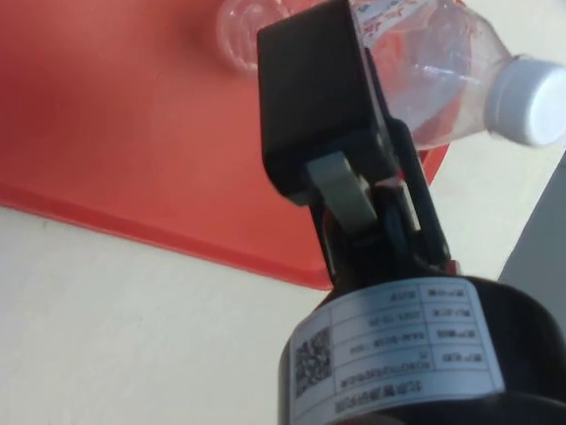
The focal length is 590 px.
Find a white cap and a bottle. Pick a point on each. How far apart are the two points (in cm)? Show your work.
White cap: pixel (532, 100), depth ~ 20.8 cm
Bottle: pixel (453, 81), depth ~ 22.1 cm
Gap across the image ~ 2.5 cm
Depth gap = 22.1 - 20.8 = 1.3 cm
Total distance = sqrt(gap across the image**2 + depth gap**2) = sqrt(2.5**2 + 1.3**2) = 2.8 cm
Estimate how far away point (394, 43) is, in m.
0.226
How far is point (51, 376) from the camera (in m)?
0.404
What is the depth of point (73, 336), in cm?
40.2
